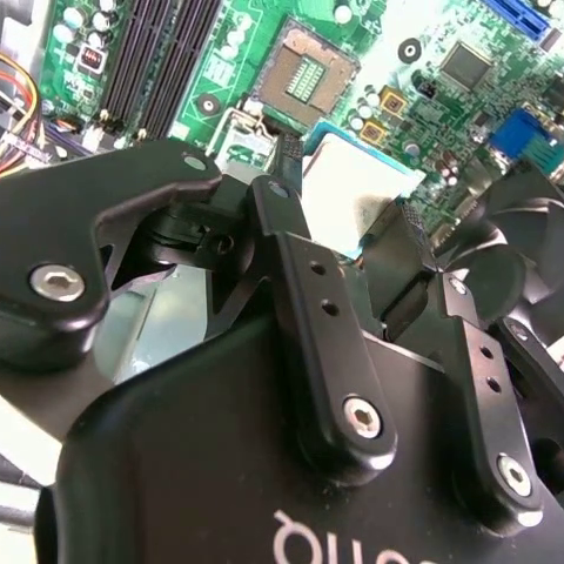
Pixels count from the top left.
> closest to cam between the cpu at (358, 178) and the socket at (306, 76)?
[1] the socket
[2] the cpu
2
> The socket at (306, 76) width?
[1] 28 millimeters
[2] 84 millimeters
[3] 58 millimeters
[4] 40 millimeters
4
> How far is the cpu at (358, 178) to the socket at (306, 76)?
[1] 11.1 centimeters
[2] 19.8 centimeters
1
